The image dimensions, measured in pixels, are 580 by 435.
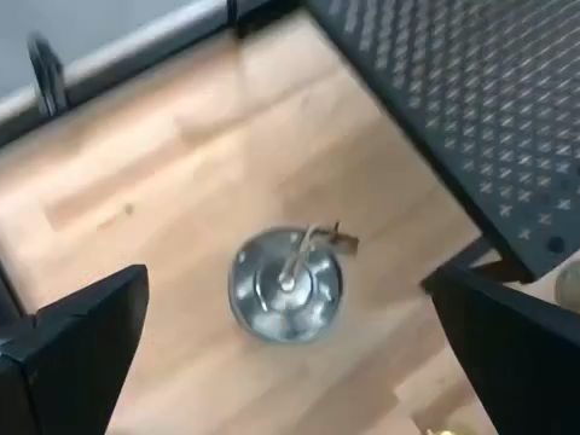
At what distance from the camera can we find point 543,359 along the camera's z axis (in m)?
0.073

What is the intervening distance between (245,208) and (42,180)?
20.3 cm

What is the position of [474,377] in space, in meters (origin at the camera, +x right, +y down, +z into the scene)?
(0.042, 0.037, 0.093)

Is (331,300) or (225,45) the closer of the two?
(331,300)

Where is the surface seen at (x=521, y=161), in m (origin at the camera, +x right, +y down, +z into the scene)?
(0.147, -0.036, 0.263)

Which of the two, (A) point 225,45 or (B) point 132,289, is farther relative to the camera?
(A) point 225,45

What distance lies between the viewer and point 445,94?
0.270 m

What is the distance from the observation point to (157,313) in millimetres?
357

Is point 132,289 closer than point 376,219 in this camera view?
Yes

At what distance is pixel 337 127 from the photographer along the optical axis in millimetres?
435

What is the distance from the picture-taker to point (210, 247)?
0.376 metres

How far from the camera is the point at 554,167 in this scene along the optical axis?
10.42 inches

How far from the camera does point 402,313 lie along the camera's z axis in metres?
0.399

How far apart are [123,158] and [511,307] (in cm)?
37.5

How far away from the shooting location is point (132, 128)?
39.0 centimetres

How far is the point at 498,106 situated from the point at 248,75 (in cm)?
25.7

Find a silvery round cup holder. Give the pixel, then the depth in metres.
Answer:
(285, 285), 0.306 metres

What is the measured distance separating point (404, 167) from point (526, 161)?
7.01 inches
